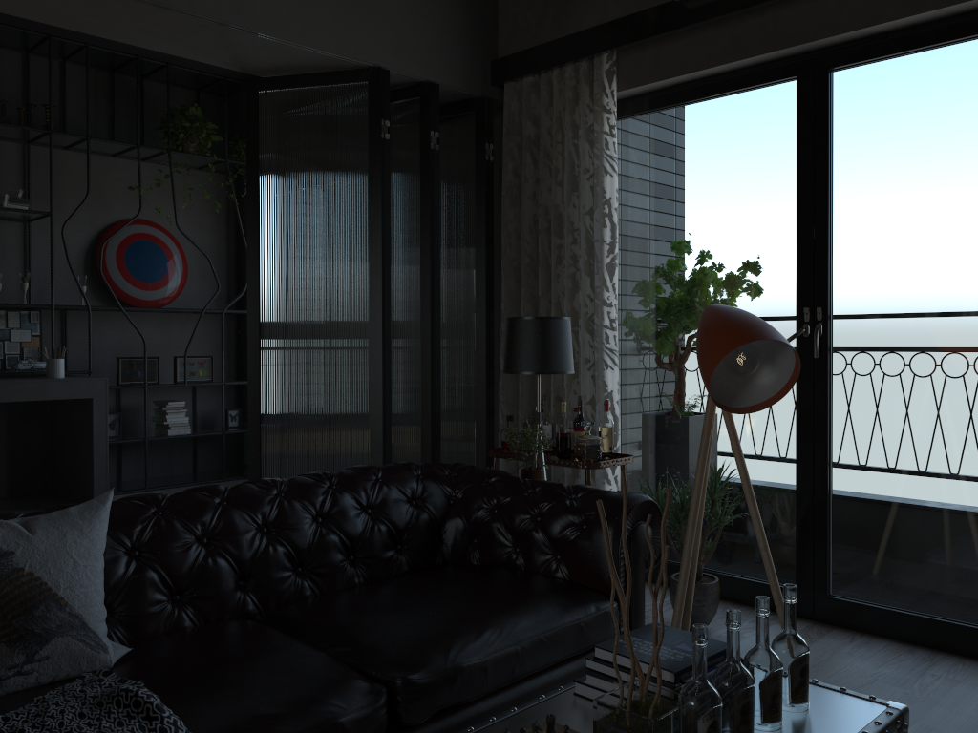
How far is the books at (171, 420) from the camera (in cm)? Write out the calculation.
Endpoints: (154, 421), (189, 419)
Real span ≈ 27.4 cm
Span in the image = √((189 - 154)² + (421 - 419)²) = 35 px
Focal length ≈ 850 px
Distance = focal length × real span / span in the image = 850 × 27.4 / 35 = 665.4 cm
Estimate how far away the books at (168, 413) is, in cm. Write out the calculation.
Endpoints: (154, 413), (186, 412)
Real span ≈ 25.5 cm
Span in the image = √((186 - 154)² + (413 - 412)²) = 32 px
Distance = focal length × real span / span in the image = 850 × 25.5 / 32 = 677.3 cm
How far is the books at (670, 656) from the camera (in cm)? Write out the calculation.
Endpoints: (597, 647), (724, 656)
Real span ≈ 31.3 cm
Span in the image = √((724 - 597)² + (656 - 647)²) = 127 px
Distance = focal length × real span / span in the image = 850 × 31.3 / 127 = 209.5 cm
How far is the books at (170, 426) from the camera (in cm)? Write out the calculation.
Endpoints: (154, 427), (189, 426)
Real span ≈ 27.7 cm
Span in the image = √((189 - 154)² + (427 - 426)²) = 35 px
Distance = focal length × real span / span in the image = 850 × 27.7 / 35 = 672.7 cm
